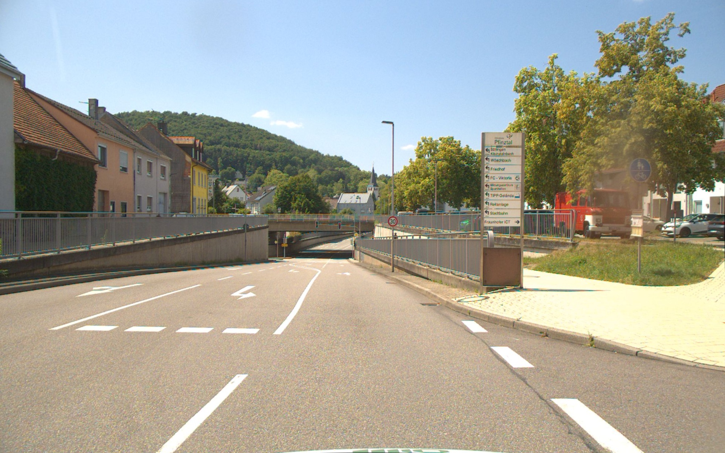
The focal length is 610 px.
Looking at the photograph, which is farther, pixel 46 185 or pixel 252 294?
pixel 46 185

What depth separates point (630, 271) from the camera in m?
16.4

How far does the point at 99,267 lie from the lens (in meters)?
23.0

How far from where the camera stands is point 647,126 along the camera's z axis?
22404mm

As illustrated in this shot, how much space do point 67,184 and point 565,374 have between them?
34429 millimetres

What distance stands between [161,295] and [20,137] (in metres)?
18.8

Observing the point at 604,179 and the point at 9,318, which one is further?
the point at 604,179

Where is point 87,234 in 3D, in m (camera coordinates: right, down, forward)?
(-10.23, 0.41, 22.18)

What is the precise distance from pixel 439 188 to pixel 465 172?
8.05 feet

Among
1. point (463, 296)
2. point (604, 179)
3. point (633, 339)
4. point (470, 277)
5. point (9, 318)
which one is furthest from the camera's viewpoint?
point (604, 179)

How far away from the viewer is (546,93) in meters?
32.2

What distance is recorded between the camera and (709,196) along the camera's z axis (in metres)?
45.2

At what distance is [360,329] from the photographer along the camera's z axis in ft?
33.5

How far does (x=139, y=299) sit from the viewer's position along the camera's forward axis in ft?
46.6

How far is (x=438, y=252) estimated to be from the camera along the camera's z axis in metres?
22.7

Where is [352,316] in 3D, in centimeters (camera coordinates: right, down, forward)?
(-32, 176, 1198)

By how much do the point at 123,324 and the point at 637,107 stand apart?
1994 centimetres

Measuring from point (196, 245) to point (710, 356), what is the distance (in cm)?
3534

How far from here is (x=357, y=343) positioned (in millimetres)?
8718

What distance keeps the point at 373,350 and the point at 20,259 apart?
1378 cm

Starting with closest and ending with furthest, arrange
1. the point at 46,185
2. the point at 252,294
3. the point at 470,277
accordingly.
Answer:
the point at 252,294 → the point at 470,277 → the point at 46,185

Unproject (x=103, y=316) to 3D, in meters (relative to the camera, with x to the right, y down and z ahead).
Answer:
(-4.85, 1.63, 11.17)
